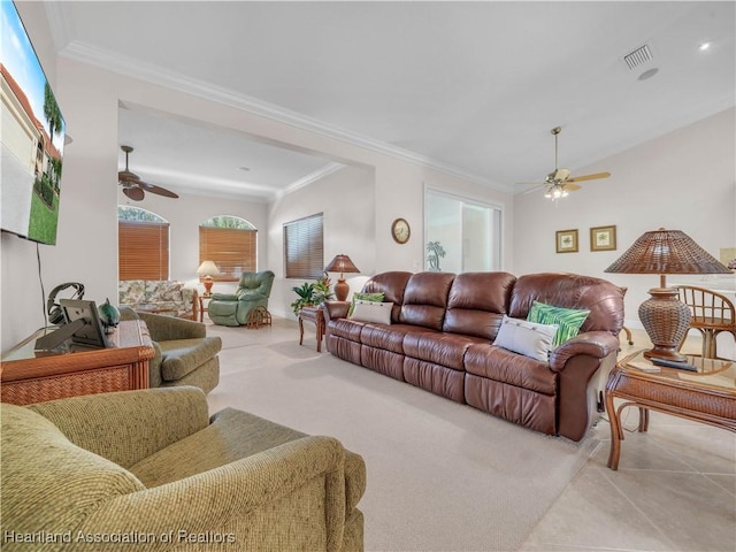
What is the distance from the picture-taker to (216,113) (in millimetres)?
3168

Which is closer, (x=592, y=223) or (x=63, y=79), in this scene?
(x=63, y=79)

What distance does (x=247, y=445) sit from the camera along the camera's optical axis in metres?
1.04

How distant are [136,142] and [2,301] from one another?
372cm

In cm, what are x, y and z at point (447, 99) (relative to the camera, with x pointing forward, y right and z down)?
(355, 90, -200)

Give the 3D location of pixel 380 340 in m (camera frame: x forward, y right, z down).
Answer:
(3.11, 0.12, 0.64)

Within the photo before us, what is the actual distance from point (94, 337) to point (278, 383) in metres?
1.67

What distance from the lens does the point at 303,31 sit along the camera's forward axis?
8.09 feet

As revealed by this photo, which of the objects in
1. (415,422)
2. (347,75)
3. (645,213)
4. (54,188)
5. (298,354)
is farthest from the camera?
(645,213)

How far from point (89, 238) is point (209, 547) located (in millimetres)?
2856

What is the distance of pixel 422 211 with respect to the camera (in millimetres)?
5086

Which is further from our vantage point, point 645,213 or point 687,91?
point 645,213

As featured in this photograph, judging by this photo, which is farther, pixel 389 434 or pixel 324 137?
pixel 324 137

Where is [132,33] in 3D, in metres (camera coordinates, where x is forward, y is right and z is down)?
(2.40, -1.80, -1.85)

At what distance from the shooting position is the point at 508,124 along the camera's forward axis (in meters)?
4.28

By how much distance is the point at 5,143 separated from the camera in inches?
40.2

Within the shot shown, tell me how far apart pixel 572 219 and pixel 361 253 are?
4.28 metres

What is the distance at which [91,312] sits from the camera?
54.0 inches

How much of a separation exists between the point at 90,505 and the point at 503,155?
19.4 feet

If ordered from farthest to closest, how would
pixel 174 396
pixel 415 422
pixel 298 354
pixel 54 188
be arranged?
pixel 298 354, pixel 415 422, pixel 54 188, pixel 174 396

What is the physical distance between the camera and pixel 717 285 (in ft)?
13.3

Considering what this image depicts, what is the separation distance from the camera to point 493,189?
646cm

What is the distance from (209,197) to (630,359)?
7283 mm
